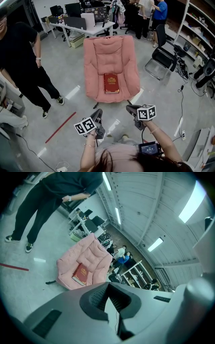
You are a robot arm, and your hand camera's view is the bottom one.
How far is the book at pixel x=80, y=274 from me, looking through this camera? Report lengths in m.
0.513 m
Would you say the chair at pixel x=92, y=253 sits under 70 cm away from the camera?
No
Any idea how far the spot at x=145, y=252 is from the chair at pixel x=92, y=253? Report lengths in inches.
145.1 in
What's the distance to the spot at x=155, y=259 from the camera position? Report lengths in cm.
253.8 cm
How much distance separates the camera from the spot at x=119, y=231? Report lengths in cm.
404.4 cm
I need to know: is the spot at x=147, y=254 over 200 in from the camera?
No
